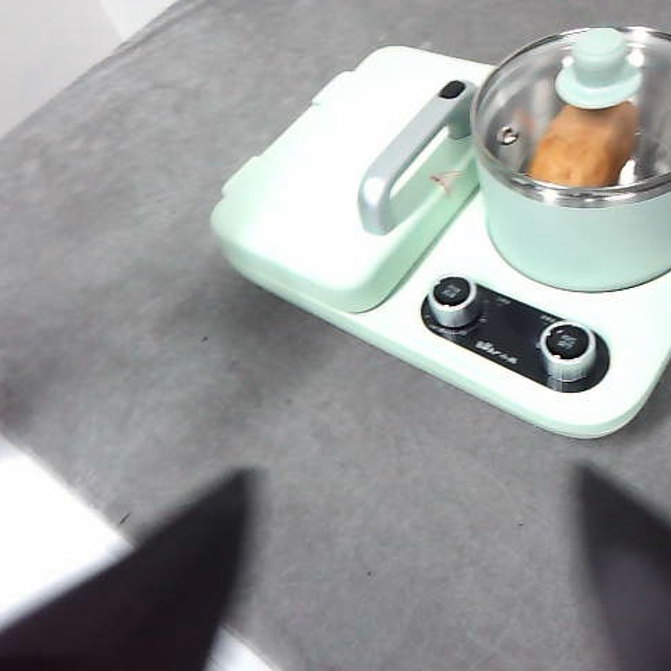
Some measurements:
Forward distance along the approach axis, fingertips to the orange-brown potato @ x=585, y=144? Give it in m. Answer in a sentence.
The forward offset of the orange-brown potato @ x=585, y=144 from the gripper's fingertips along the gripper's axis is 0.299 meters.
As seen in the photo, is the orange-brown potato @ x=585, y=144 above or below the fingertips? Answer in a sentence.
In the photo, the orange-brown potato @ x=585, y=144 is above the fingertips.
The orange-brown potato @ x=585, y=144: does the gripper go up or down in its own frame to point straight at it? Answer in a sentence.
For pointing at the orange-brown potato @ x=585, y=144, the required vertical shift in the gripper's frame is up.
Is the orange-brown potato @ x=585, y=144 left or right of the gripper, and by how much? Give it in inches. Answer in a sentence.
Centering the tool tip on the orange-brown potato @ x=585, y=144 calls for a sideways translation of 4.2 inches to the right.
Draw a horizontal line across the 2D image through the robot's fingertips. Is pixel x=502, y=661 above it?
No.
